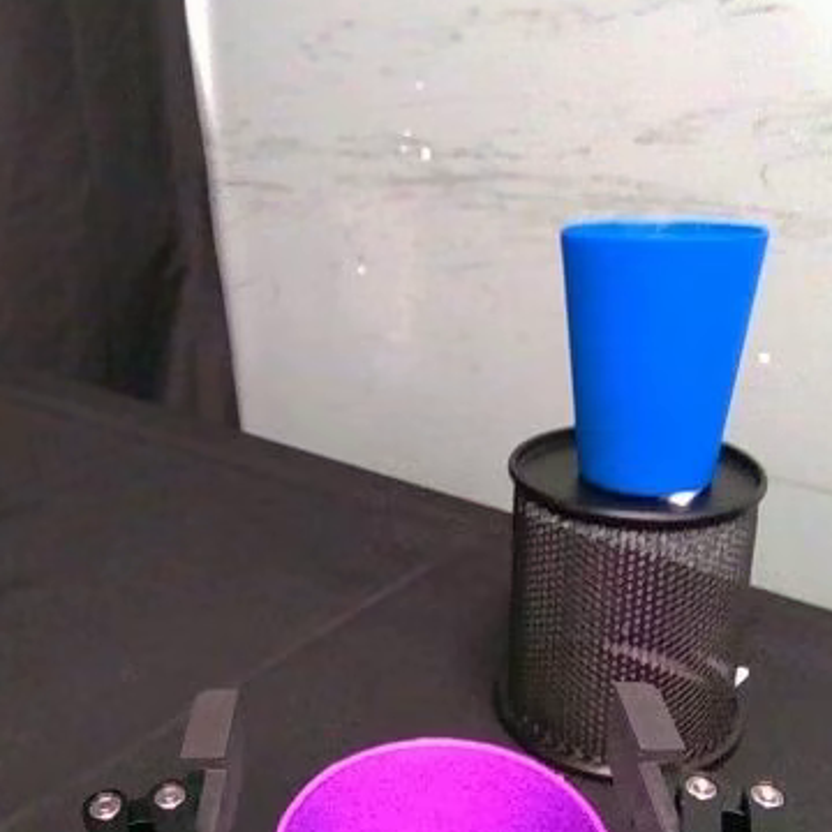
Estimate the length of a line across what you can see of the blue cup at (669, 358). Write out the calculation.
Real span ≈ 4.9 cm
Edge pixels: (572, 358), (738, 358)
Apparent span = 738 - 572 = 166 px
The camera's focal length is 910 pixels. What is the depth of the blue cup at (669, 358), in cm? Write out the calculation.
Depth = focal length * real span / apparent span = 910 * 4.9 / 166 = 26.9 cm
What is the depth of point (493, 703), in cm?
34.4
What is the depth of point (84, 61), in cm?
88.9
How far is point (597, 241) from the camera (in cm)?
26.8
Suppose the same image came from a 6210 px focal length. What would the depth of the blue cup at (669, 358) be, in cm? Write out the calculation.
Depth = focal length * real span / apparent span = 6210 * 4.9 / 166 = 183.3 cm
